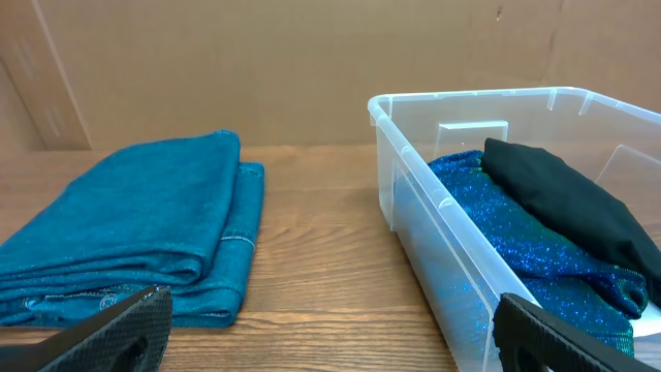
Laterally, the black cloth @ (579,211) lies away from the gripper tips by 212 millimetres right.
Moving straight along its axis, the tool tip reaches the level of the black cloth @ (579,211) after 176 millimetres.
Taken left-right from the claw, the blue cloth @ (150,222) is located 178 millimetres left.
